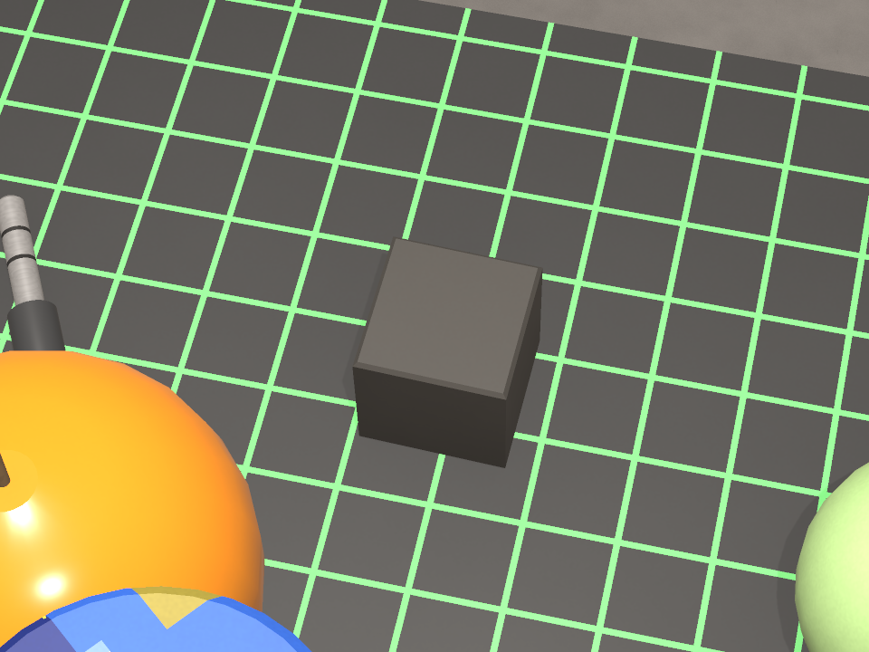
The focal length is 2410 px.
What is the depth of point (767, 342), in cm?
51.8
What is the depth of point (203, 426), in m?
0.447
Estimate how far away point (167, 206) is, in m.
0.538
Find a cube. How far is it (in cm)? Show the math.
Pixel: (448, 351)
Opposite edges: (424, 449), (468, 252)
Apparent span = sqrt((468 - 424)^2 + (449 - 252)^2) = 202 px
Actual span ≈ 4.3 cm
Depth = focal length * actual span / apparent span = 2410 * 4.3 / 202 = 51.3 cm
